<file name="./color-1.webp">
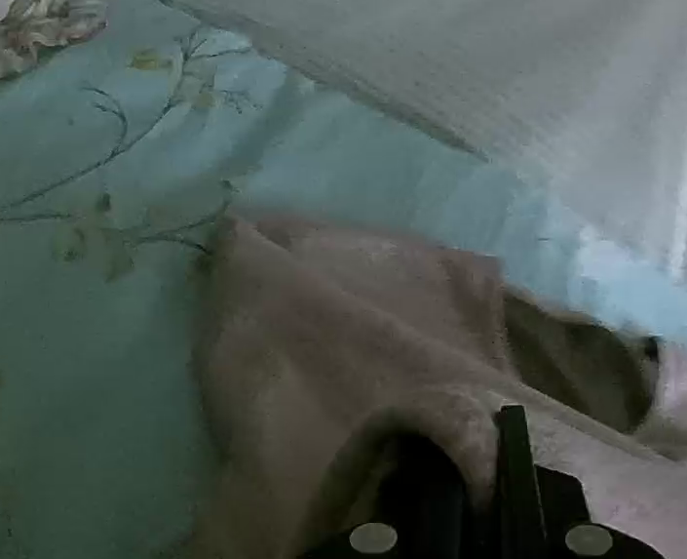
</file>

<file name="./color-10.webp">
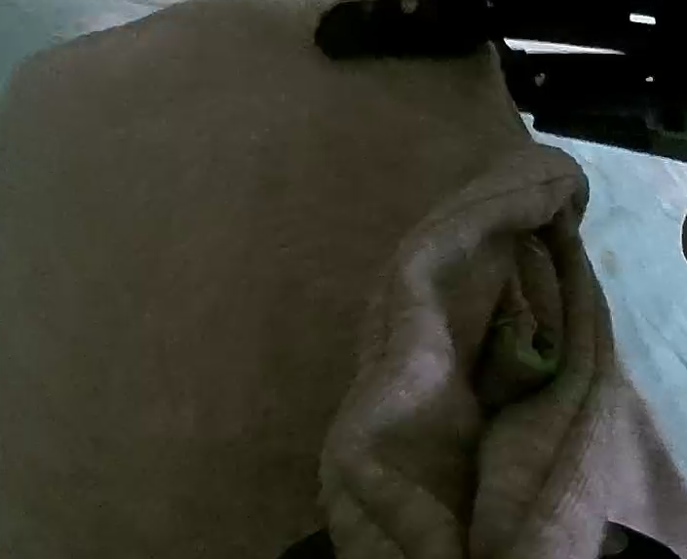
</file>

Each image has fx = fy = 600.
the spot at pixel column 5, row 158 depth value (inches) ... 6.9
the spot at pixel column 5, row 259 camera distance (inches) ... 6.2
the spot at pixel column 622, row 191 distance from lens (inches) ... 14.6
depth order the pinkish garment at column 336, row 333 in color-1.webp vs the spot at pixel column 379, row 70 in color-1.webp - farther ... spot at pixel column 379, row 70 in color-1.webp
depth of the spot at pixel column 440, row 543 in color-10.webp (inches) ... 3.0
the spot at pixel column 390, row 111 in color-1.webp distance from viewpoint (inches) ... 18.3
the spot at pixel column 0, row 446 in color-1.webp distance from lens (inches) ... 8.1
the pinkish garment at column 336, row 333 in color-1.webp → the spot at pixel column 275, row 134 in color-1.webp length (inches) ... 6.4
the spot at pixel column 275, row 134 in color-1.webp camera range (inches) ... 15.5
